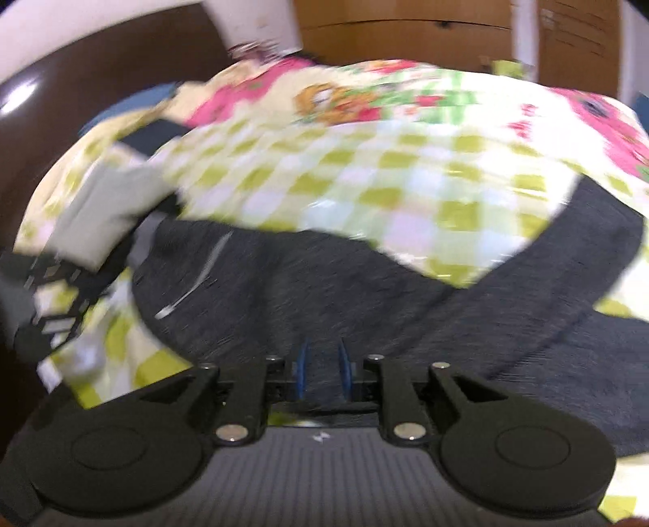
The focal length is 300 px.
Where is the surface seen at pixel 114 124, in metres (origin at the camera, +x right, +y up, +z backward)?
(-0.618, 0.447, -0.675)

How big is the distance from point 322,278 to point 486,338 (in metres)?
0.158

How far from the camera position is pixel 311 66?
1.135 metres

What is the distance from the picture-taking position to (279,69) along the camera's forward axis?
1059 mm

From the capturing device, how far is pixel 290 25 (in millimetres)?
1753

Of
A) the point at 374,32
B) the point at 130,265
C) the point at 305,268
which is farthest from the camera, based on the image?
the point at 374,32

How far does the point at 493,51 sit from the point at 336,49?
3.739ft

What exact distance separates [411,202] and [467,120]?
1.078ft

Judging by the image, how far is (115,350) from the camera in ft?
0.935

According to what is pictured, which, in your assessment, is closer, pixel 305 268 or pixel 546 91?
pixel 305 268

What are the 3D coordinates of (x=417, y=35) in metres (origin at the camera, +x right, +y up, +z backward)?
(0.644, 1.595, -1.492)

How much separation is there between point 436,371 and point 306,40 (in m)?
2.553

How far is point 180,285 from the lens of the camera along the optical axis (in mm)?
315

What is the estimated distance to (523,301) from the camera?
241mm

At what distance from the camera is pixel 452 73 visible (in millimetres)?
766

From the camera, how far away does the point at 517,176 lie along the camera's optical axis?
381 mm

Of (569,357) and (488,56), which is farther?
(488,56)

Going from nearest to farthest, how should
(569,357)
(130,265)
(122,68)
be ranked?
(569,357), (130,265), (122,68)

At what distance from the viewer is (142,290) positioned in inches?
12.57

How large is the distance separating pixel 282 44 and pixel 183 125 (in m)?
1.521

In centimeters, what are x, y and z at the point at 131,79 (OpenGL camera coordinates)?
(-74.7, 76.5, -84.0)

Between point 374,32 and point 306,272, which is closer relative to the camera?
point 306,272

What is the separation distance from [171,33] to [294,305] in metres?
1.453
